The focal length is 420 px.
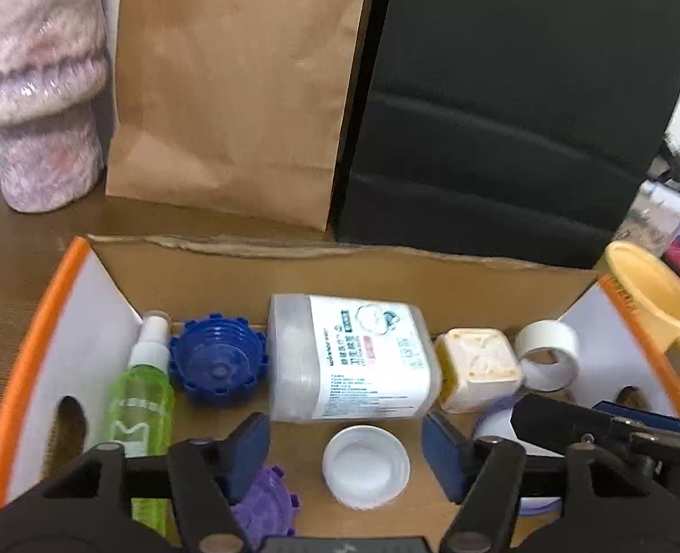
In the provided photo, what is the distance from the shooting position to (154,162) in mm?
333

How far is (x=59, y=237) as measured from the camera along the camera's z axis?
0.29 metres

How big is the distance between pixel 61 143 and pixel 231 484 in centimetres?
33.9

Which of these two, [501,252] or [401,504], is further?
[501,252]

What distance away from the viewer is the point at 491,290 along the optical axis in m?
0.25

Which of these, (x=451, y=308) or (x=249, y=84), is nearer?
(x=451, y=308)

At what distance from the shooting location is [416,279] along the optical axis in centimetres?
23.7

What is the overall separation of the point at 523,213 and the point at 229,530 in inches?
12.98

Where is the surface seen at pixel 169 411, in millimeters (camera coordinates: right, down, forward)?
(-82, 63, 182)

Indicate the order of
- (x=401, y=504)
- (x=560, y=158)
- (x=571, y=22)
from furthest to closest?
(x=560, y=158), (x=571, y=22), (x=401, y=504)

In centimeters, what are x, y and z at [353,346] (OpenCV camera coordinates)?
(0.6, 3.4, 20.2)

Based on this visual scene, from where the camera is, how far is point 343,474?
185 millimetres

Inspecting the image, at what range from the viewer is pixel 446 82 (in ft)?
0.87

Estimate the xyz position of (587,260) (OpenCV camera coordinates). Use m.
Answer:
(0.234, -0.020, 0.353)

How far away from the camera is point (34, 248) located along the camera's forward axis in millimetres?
280

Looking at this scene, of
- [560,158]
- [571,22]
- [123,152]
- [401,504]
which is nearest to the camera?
[401,504]

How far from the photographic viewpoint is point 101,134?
1.129ft

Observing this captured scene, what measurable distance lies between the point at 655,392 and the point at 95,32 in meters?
0.48

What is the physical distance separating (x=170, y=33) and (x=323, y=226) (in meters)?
0.21

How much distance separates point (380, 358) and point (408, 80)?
0.19m

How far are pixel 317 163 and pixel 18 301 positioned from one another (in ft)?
0.82

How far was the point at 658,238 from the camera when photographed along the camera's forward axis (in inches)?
14.00

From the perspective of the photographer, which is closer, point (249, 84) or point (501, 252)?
point (249, 84)
